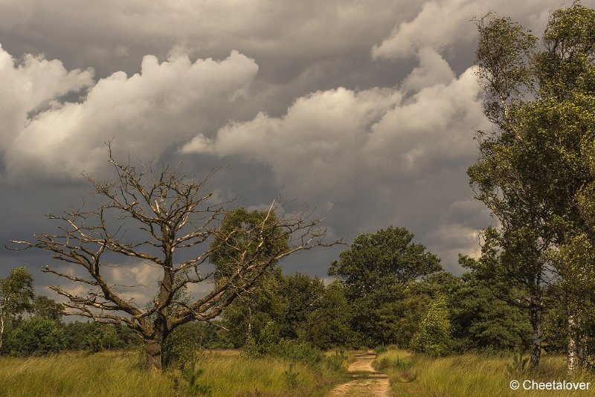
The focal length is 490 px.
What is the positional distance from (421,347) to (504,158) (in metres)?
15.9

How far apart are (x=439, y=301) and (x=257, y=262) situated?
1937 centimetres

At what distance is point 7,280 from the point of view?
47.1 m

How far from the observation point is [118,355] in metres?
24.0

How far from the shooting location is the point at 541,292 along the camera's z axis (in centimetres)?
2462

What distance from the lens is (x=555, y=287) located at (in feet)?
74.1

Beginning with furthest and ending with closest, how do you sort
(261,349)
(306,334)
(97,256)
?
(306,334) → (261,349) → (97,256)

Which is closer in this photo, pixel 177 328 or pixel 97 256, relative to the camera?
pixel 97 256

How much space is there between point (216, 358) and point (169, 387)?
37.8ft

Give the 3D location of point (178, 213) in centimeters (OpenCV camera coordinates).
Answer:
(-454, 58, 1866)

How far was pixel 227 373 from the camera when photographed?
59.6ft

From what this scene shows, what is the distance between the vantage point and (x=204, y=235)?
19.1 metres

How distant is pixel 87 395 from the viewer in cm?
1184

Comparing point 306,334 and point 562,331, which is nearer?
point 562,331

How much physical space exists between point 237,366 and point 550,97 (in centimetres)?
1948

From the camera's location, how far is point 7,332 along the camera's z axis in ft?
193

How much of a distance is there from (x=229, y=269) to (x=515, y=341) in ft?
85.0

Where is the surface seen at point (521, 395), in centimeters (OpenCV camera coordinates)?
(671, 591, 1466)

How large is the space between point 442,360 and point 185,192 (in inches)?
718

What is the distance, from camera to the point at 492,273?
93.0 feet

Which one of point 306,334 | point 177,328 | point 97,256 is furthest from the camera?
point 306,334

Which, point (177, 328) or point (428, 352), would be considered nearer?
point (177, 328)

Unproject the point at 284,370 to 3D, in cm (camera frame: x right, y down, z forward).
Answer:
(-55, 726, 2066)
